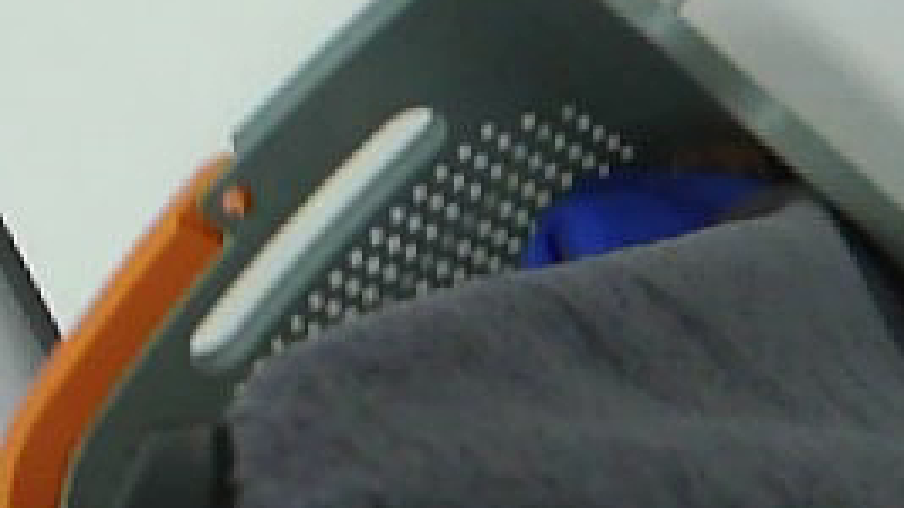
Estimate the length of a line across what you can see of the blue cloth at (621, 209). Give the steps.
True size: about 7.1 cm
Endpoints: (533, 231), (753, 179)
Apparent size = sqrt((753 - 533)^2 + (231 - 179)^2) = 226 px
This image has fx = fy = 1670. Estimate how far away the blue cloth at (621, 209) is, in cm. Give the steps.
Depth = focal length * true size / apparent size = 1670 * 7.1 / 226 = 52.5 cm
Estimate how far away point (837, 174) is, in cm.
41.3
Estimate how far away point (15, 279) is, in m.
0.86
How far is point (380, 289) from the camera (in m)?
0.57
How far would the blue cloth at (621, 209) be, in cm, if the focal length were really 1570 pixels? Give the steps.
Depth = focal length * true size / apparent size = 1570 * 7.1 / 226 = 49.3 cm
